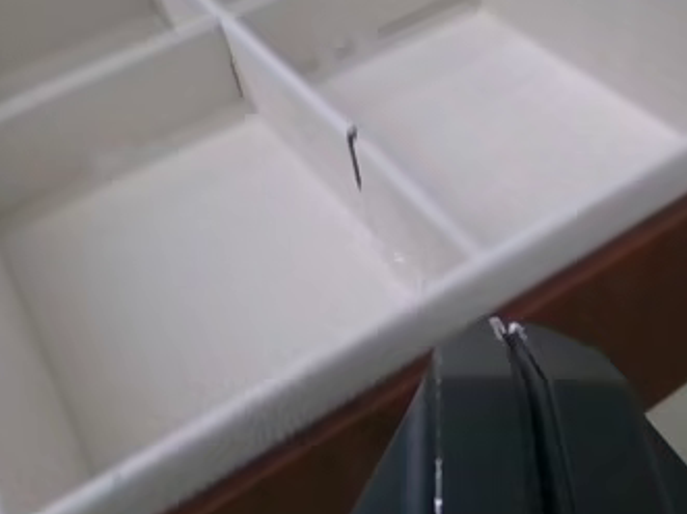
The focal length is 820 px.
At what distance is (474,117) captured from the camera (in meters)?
0.219

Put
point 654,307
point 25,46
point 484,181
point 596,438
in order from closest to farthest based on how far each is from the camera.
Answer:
1. point 596,438
2. point 654,307
3. point 484,181
4. point 25,46

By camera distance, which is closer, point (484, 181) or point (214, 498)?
point (214, 498)

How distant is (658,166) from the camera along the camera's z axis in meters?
0.114

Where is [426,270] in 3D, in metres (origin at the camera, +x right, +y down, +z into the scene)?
(0.018, 0.003, 0.173)

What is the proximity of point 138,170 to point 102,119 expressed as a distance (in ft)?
0.054

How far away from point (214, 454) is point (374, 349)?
23 mm

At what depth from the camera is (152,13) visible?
287 millimetres

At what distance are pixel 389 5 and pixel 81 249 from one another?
11.4cm

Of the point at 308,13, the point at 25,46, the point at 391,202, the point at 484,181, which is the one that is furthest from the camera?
the point at 25,46

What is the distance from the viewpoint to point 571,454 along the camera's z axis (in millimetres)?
64

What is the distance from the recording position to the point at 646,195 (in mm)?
116

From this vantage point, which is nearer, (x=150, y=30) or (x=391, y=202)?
(x=391, y=202)

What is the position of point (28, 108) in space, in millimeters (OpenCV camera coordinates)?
(-79, -37, 215)

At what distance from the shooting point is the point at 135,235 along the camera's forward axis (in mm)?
214

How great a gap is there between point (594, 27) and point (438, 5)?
0.201ft

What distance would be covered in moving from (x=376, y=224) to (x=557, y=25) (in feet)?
0.279

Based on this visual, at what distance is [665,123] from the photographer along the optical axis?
0.200 metres

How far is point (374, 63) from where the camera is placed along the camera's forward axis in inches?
9.66

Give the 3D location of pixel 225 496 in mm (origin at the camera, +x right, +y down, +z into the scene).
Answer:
(-14, 30, 101)

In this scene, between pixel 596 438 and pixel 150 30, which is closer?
pixel 596 438

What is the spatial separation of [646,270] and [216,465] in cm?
6.8

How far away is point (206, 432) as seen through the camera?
9.9 cm
